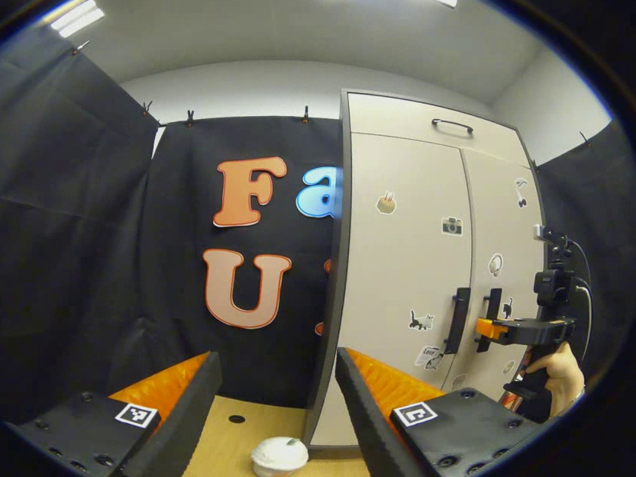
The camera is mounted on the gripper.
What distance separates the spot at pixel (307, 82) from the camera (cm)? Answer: 150.0 centimetres
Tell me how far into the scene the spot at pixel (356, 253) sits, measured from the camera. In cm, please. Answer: 43.6 centimetres
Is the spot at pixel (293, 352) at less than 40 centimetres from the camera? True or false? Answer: false
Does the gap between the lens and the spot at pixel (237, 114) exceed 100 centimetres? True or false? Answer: true
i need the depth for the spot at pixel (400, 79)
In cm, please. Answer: 155.3 centimetres
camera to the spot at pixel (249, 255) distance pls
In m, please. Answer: 0.873 metres
